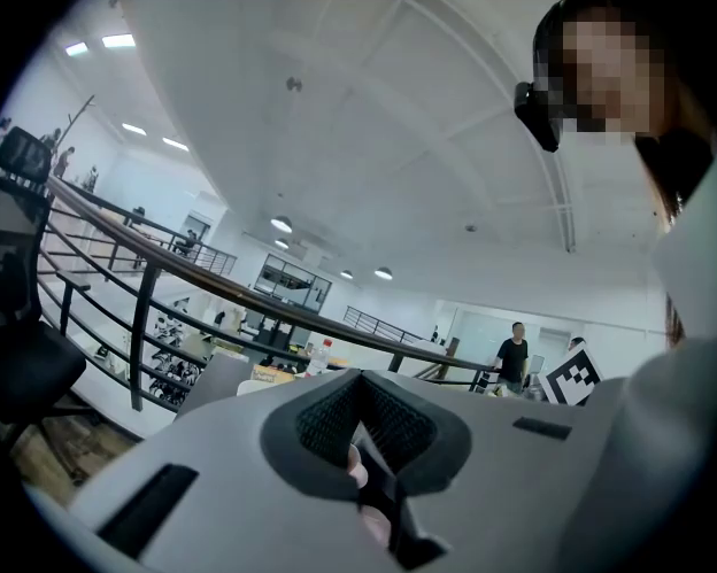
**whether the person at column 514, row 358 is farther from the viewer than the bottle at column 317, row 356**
yes

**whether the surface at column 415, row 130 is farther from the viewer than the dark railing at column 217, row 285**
yes

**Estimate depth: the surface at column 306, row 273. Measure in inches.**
281.1 inches

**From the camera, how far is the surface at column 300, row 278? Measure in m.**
7.034 metres

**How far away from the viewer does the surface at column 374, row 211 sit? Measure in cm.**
420.5 centimetres

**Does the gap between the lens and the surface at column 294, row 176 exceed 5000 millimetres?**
no

